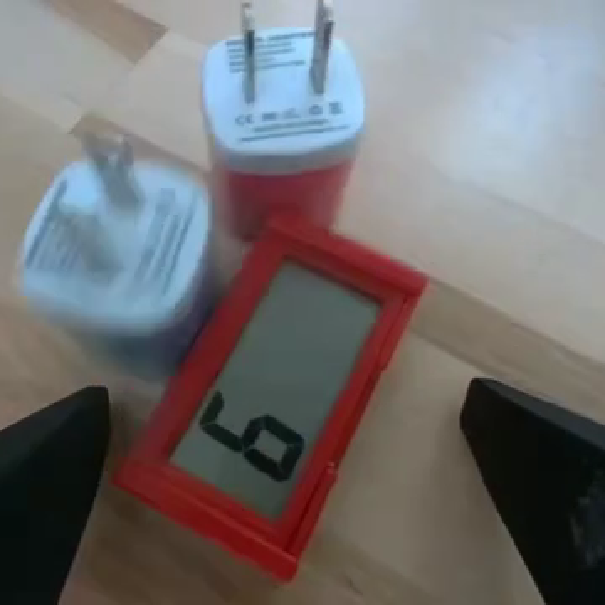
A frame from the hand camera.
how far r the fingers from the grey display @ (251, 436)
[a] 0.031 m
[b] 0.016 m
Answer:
b
